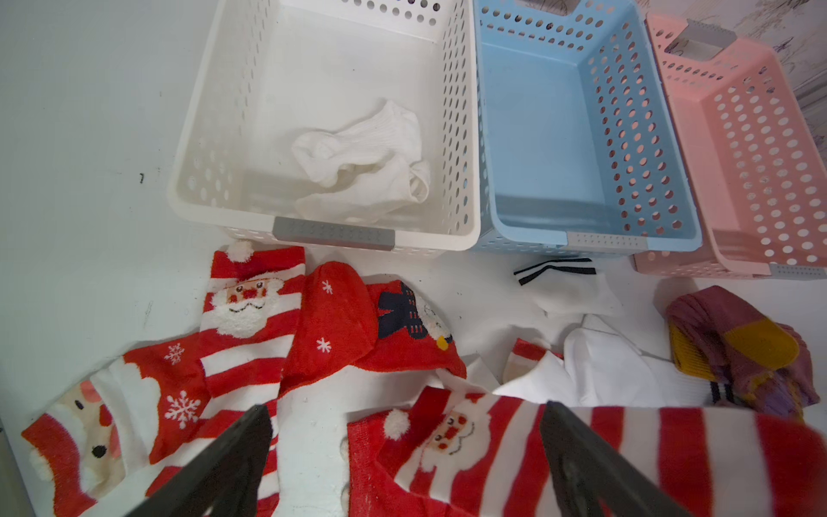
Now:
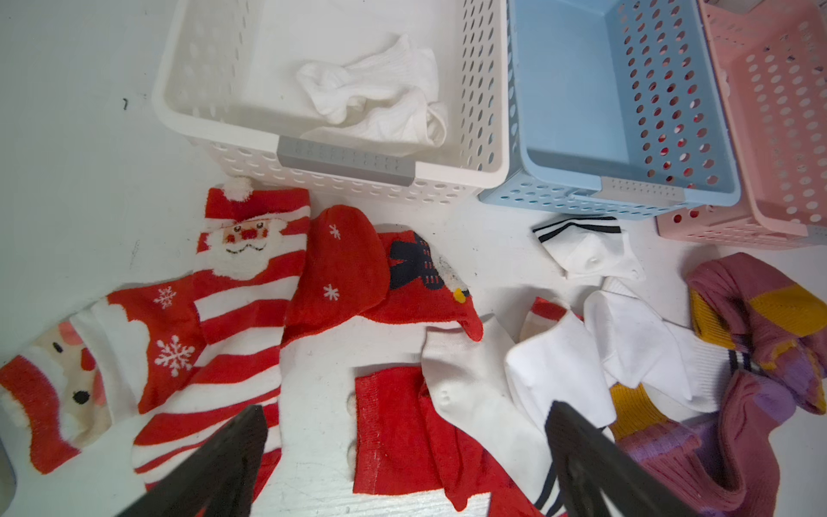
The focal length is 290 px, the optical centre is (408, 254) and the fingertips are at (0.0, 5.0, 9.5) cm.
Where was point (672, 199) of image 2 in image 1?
[635, 248]
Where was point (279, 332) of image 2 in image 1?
[276, 387]
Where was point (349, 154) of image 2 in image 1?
[336, 230]
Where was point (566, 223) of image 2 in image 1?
[544, 266]
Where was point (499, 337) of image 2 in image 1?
[484, 378]
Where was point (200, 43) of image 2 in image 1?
[207, 134]
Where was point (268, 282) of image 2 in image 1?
[266, 340]
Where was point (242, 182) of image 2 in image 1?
[244, 245]
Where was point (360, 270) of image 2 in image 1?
[350, 323]
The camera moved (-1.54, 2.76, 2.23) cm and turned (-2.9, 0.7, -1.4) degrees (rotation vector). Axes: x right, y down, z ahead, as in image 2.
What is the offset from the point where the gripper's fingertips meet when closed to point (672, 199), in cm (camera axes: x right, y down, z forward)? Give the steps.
Match in image 1: (635, 248)
Lens distortion: small
With the camera's turn undone = (635, 248) rotated by (2.9, -0.7, 1.4) degrees = (630, 239)
Disparity in x = 630 - 672 = -42 px
Pixels from centre = 630 - 408 = 222 px
Depth = (focal length · move right - pixels from centre · move ahead) / disparity = (290 · (-1.54) - 222 · 2.23) / (-42) = (-446.6 - 495.06) / (-42) = -941.66 / (-42) = 22.4 cm
Right of the camera ≈ 20.5 cm
Down from the camera ≈ -4.0 cm
Offset = (right, down, depth) - fingertips = (20.5, -4.0, 22.4) - (0.0, 5.0, 9.5) = (20.5, -9.0, 12.9) cm
Between the fingers? no
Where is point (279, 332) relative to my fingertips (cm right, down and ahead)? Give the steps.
Match in image 1: (276, 387)
Lens distortion: small, but non-square pixels can throw off triangulation
Depth ≈ 17.4 cm
Right of the camera ≈ -7.7 cm
Down from the camera ≈ 4.4 cm
Offset = (right, down, depth) - fingertips = (-7.7, 4.4, 17.4) - (0.0, 5.0, 9.5) = (-7.7, -0.6, 7.9) cm
Between the fingers? no
